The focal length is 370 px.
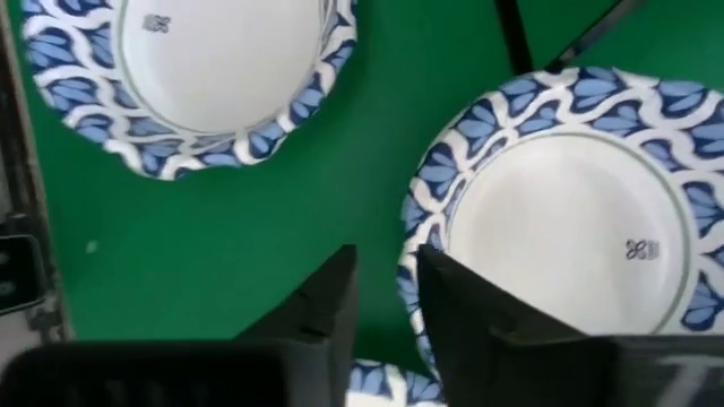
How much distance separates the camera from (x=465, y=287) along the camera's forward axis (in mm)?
77

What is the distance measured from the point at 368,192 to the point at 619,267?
0.475 ft

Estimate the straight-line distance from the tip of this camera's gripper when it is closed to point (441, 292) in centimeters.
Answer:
2.6

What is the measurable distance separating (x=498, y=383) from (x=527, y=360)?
0.036 feet

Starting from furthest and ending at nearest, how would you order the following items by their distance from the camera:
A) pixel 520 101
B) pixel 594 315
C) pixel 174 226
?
pixel 174 226
pixel 594 315
pixel 520 101

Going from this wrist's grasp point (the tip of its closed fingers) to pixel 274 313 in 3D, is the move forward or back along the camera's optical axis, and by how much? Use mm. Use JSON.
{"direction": "back", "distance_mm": 43}

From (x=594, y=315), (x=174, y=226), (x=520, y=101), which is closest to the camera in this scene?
(x=520, y=101)

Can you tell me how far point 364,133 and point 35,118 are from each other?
0.217 metres

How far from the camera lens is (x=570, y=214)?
203 mm

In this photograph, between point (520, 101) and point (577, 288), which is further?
point (577, 288)

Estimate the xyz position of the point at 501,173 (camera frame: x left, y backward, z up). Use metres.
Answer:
(-0.078, -0.202, 0.015)

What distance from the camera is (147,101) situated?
0.742ft

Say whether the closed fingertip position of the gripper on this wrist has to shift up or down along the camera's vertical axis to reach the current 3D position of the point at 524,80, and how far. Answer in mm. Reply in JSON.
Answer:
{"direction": "up", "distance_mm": 74}

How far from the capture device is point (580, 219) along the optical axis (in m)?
0.202

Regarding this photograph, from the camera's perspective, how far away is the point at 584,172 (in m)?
0.200

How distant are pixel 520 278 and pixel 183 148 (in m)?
0.196

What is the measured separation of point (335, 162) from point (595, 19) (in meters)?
0.169

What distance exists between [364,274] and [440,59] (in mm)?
134

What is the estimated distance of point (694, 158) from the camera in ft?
0.581

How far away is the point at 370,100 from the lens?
0.220m

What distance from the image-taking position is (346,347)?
0.257 ft

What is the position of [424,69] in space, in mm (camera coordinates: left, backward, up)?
(-38, -217, 77)

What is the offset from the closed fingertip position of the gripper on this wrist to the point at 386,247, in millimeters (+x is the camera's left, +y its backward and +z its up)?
(-5, -109, -9)

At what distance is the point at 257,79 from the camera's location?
223 mm

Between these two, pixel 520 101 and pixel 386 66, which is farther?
pixel 386 66

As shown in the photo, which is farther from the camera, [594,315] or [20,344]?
[20,344]

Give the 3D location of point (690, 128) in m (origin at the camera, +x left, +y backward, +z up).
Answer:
(-0.154, -0.171, 0.034)
